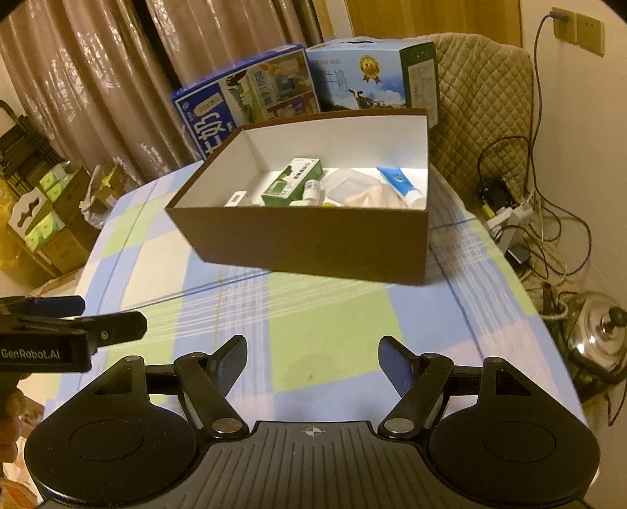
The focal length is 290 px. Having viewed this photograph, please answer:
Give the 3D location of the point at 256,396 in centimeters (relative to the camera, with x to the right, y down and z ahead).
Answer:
(-6.2, 13.7, 29.6)

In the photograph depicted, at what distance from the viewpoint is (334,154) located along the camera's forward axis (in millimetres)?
499

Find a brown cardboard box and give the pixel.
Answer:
[314,242]

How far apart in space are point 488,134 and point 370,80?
1.406ft

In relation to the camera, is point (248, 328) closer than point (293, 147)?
Yes

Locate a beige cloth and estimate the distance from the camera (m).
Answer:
(372, 195), 0.373 m

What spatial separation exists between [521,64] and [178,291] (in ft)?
3.20

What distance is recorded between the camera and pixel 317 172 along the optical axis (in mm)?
507

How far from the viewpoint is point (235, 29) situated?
1.05 metres

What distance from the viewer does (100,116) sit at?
1216 mm

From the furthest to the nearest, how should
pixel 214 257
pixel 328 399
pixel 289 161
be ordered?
pixel 289 161, pixel 214 257, pixel 328 399

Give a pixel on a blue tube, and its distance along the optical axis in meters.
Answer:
[398, 181], 0.429 meters

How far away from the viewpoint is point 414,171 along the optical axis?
46.5 cm

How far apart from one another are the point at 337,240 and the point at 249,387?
0.623ft

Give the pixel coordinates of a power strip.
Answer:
(513, 219)

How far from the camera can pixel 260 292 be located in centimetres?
39.1

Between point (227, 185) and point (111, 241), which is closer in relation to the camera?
point (227, 185)

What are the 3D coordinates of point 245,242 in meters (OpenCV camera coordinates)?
(-0.087, -0.036, 0.369)

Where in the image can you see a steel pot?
(596, 325)

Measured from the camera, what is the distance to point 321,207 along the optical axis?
28.0 centimetres

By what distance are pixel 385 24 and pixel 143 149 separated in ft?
5.25

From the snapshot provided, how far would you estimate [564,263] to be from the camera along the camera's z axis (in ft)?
1.93
